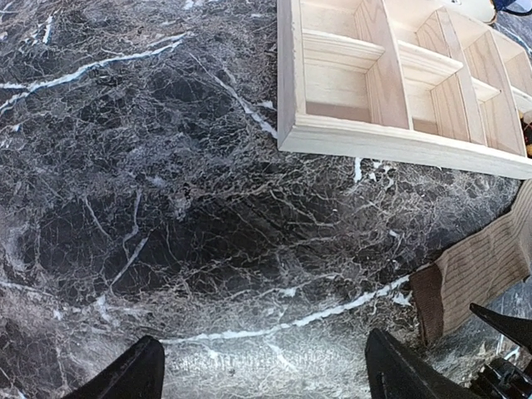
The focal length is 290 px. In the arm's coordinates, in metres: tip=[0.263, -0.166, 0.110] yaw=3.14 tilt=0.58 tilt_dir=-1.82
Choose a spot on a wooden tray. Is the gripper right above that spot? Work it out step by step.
Wooden tray: pixel (386, 79)
Spot straight below the gripper: (241, 298)
Gap right in the picture: about 0.106 m
Gap up in the picture: about 0.155 m
Picture right, in the arm's axes = (cos(yaw), sin(yaw)) = (cos(3.14), sin(3.14)) = (-1.000, 0.002)
Picture up, in the arm's axes = (-sin(yaw), cos(yaw)) = (-0.002, -1.000)
Move = gap right * picture right + gap up * picture up = 0.106 * (-1.000, 0.002) + 0.155 * (-0.002, -1.000) = (-0.106, -0.155) m
Target = tip + move = (0.263, -0.166) + (-0.106, -0.155) = (0.157, -0.321) m
Length of the move = sqrt((-0.106)^2 + (-0.155)^2) = 0.188 m
Lined up (within 0.02 m)? 0.188 >= 0.02, so no
